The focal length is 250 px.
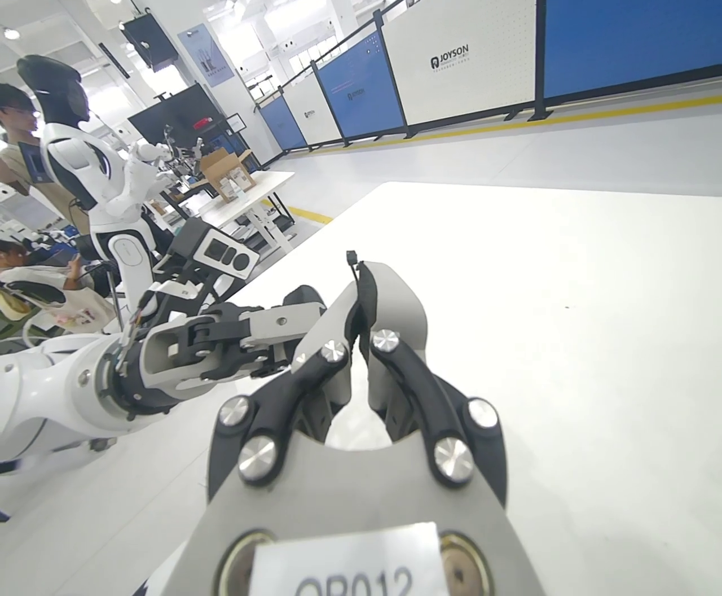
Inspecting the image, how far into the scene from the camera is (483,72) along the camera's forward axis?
2161 mm

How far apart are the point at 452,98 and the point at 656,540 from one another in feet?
10.064

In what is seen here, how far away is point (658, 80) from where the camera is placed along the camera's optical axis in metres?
1.577

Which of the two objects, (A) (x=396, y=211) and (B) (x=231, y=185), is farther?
(B) (x=231, y=185)

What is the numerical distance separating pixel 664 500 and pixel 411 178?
7.681ft

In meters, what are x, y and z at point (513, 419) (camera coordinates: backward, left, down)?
(-0.232, -0.125, 0.129)

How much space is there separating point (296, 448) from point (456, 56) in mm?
3010

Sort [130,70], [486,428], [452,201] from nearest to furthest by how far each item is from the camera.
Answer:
[486,428]
[452,201]
[130,70]

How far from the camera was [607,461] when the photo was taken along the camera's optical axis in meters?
0.190

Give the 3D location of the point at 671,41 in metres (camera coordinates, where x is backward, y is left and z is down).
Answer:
(-1.427, -1.698, -1.378)

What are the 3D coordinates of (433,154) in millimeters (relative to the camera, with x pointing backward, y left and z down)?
(-2402, -522, -1200)

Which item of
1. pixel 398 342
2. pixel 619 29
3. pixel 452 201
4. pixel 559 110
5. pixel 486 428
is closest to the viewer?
pixel 486 428

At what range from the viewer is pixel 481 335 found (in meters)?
0.300

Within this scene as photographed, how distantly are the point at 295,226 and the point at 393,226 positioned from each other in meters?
2.260

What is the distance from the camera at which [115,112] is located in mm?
3496

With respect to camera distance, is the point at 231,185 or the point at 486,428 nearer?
the point at 486,428

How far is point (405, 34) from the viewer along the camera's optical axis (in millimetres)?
2333

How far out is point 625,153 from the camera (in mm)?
1405

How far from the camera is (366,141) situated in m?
3.535

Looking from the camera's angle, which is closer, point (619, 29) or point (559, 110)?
point (619, 29)

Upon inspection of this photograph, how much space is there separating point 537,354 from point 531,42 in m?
2.589

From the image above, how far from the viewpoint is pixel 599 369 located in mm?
231

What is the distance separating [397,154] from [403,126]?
1.882 ft
